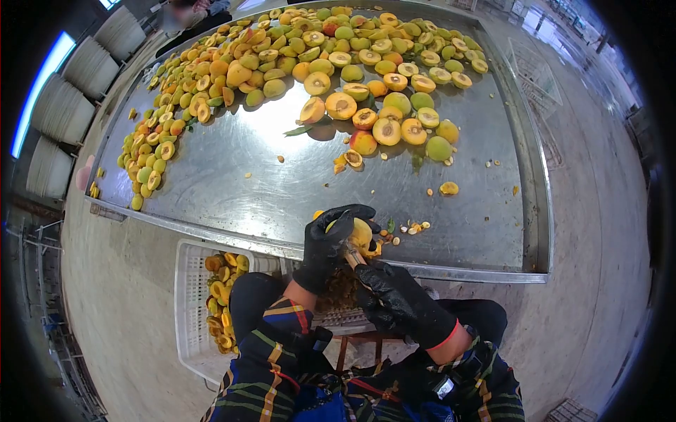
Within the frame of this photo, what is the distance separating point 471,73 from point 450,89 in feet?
0.50

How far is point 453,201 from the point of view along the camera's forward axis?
0.41 metres

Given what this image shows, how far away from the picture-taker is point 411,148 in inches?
17.75

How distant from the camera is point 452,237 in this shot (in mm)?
397

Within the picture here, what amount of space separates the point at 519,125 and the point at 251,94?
80.6 centimetres

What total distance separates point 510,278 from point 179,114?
1.15 metres

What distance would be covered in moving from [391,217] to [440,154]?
181mm

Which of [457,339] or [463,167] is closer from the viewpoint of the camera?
[457,339]

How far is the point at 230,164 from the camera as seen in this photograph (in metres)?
0.51

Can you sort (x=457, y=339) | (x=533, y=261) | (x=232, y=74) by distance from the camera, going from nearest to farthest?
(x=457, y=339) < (x=533, y=261) < (x=232, y=74)

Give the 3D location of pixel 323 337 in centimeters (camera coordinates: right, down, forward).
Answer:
(-2.2, 20.1, 32.4)

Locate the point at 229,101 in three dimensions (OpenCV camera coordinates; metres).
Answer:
(-0.327, -0.361, 0.534)

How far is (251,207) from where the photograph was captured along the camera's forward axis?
468mm

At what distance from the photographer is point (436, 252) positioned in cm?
39.6

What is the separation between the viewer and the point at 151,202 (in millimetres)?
539

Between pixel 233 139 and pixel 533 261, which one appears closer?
pixel 533 261

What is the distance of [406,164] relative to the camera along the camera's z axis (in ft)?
1.45

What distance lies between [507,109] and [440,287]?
671 millimetres

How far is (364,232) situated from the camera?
0.30m

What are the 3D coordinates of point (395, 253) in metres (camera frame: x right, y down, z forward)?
(0.116, 0.068, 0.403)

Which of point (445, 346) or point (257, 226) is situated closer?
point (445, 346)

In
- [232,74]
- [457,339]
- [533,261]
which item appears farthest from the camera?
[232,74]

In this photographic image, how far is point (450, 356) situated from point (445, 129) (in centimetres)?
45.0
